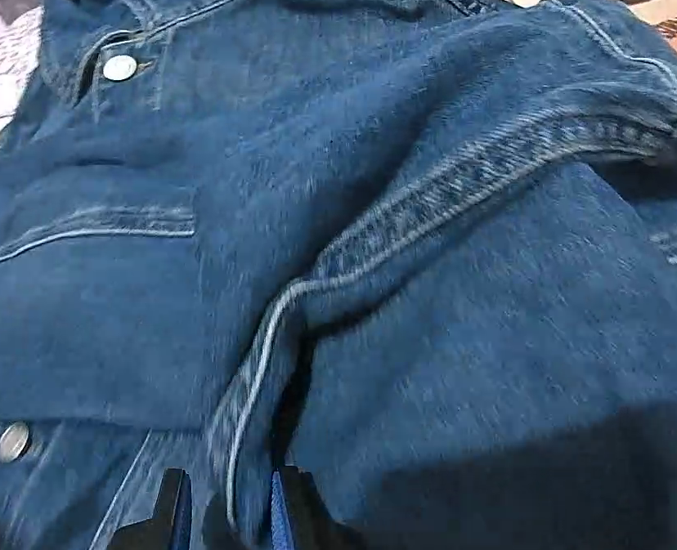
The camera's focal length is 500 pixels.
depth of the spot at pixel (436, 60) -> about 0.145 m
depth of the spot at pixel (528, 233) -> about 0.122 m
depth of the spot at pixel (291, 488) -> about 0.105 m
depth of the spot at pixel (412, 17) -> about 0.220 m
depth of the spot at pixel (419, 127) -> about 0.141 m
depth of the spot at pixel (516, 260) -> about 0.121 m
